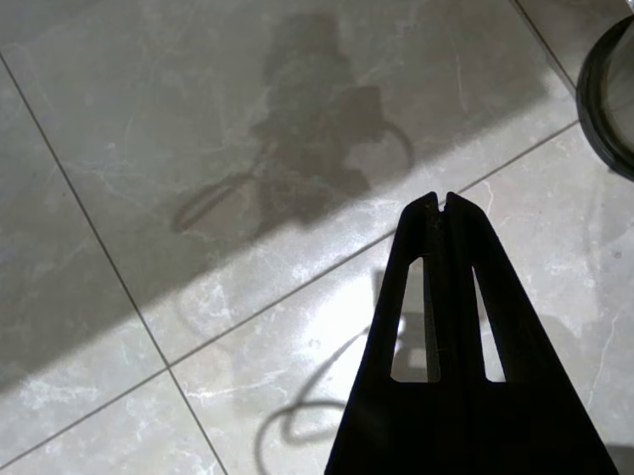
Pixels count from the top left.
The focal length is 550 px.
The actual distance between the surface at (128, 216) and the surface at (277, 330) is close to 235 mm.
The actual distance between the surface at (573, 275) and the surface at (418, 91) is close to 299 mm.
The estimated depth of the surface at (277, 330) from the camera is 677 mm.
